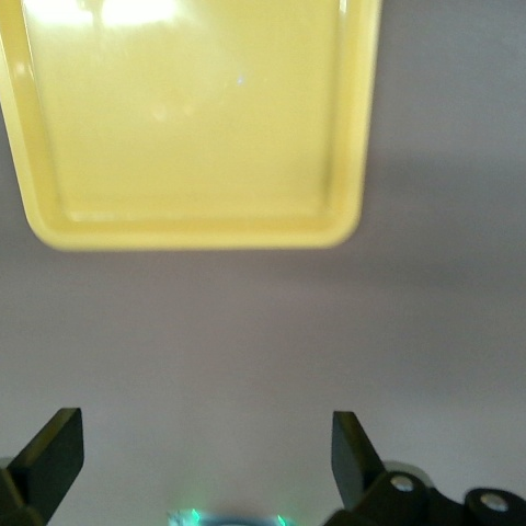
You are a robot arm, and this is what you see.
**you need to point at the yellow tray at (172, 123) - up or down in your camera picture?**
Shift up, then it points at the yellow tray.

**Compute the depth of the yellow tray in camera coordinates. No need to be exact.**
Its depth is about 418 mm.

**Tell me whether the yellow tray is left or right of the end effector.**
Left, judging by the image.

